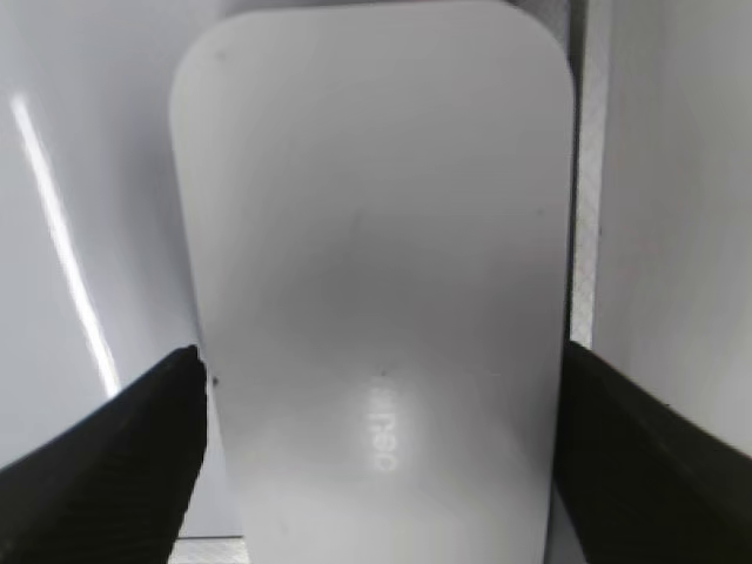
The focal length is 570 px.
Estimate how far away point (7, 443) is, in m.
0.154
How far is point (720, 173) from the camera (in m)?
0.122
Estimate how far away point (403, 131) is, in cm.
8.7
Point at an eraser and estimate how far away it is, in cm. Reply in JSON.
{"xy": [376, 235], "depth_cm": 9.1}
